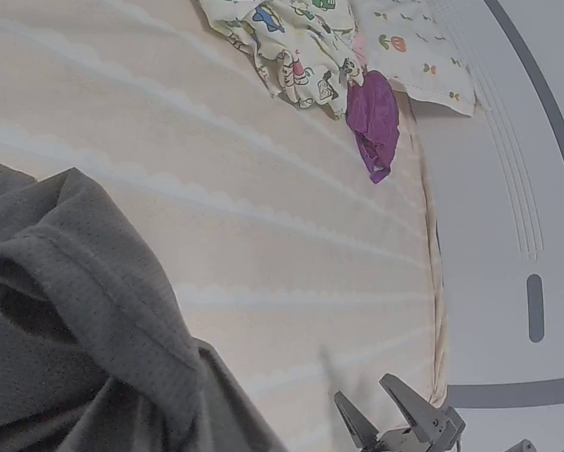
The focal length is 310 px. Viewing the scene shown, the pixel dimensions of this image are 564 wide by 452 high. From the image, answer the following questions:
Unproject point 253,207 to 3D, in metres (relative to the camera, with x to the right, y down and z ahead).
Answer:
(-0.026, -0.017, 0.292)

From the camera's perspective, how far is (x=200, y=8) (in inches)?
10.93

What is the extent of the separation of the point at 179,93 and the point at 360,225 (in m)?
0.348

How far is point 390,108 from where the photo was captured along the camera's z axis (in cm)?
54.4

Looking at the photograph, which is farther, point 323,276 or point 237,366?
point 323,276

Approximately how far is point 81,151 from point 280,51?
23.6 centimetres

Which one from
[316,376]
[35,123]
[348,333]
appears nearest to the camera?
[35,123]

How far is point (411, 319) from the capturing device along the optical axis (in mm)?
668

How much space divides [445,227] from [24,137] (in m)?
0.977

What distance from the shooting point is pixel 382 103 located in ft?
1.790

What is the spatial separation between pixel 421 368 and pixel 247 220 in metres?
0.650

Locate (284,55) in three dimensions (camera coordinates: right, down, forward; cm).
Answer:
(1.2, -17.6, 30.7)

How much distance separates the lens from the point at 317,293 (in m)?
0.366

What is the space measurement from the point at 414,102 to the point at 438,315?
2.107ft

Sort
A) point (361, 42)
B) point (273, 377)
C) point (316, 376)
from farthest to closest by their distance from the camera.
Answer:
point (361, 42)
point (316, 376)
point (273, 377)

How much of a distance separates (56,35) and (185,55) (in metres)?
0.121

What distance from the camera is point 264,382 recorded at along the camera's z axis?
276 millimetres

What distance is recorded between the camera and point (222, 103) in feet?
0.910

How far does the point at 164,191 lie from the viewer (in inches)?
8.29

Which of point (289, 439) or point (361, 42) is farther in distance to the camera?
point (361, 42)

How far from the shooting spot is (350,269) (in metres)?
0.447

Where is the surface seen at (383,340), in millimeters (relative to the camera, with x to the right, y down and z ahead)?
(174, 187, 525)

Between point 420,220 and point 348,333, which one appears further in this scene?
point 420,220
